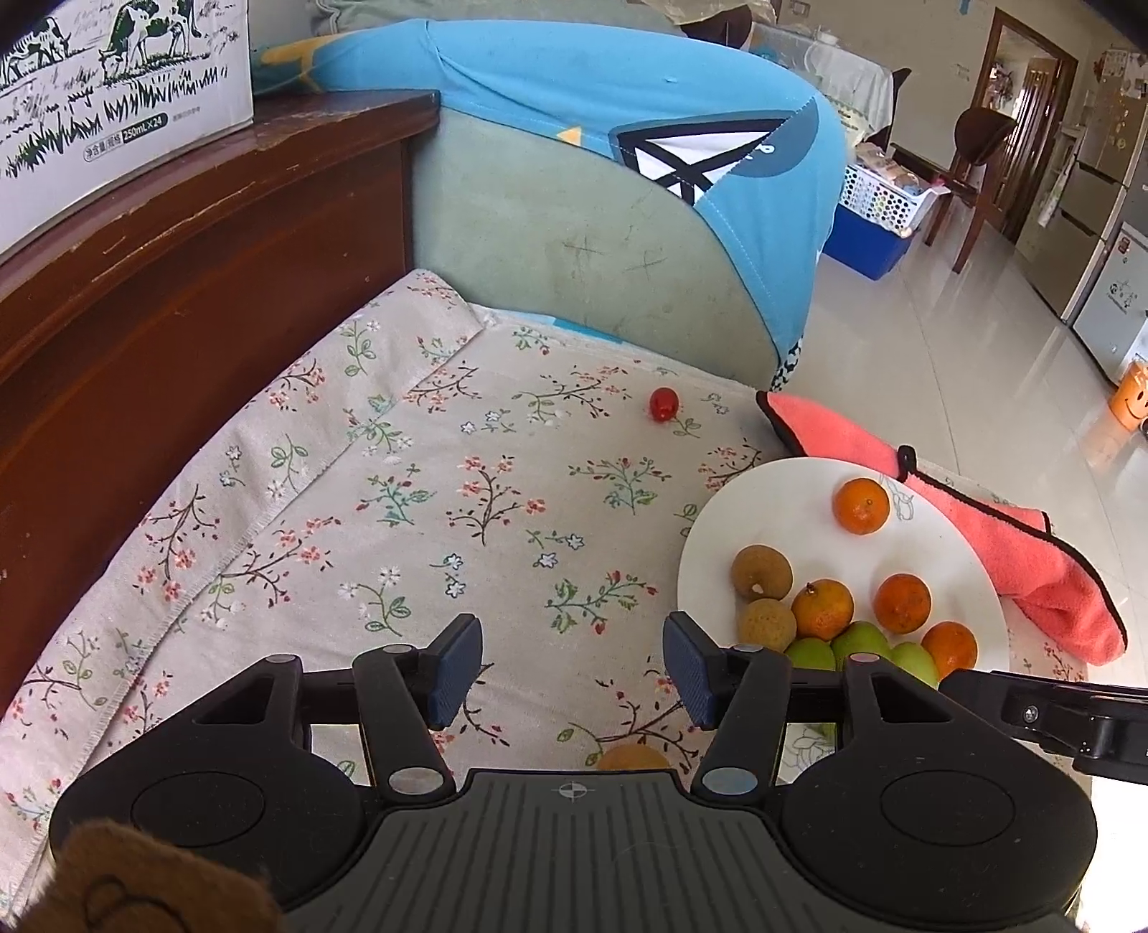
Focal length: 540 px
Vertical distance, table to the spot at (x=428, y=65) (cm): 20
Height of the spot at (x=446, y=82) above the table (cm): 19
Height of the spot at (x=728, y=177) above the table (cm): 15
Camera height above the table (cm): 22
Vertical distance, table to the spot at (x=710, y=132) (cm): 18
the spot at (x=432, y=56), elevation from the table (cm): 21
